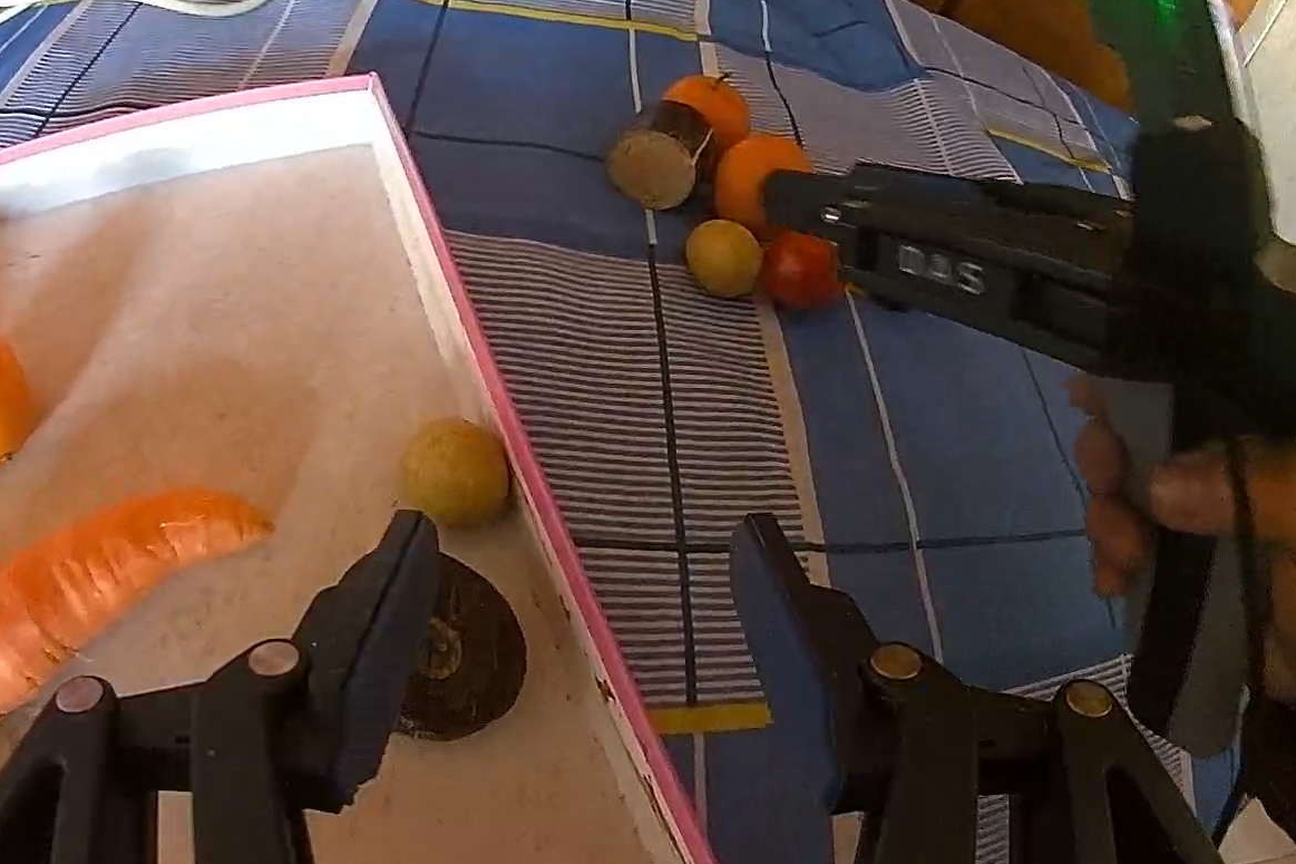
From where the picture was taken, the pink-rimmed tray is about 8 inches away.
The breadth of the yellowish round fruit is about 1 inch.
The estimated distance from the carrot @ (70, 601) to the pink-rimmed tray @ (309, 312) is 4 inches.
The yellowish round fruit appears at a camera distance of 6 inches.
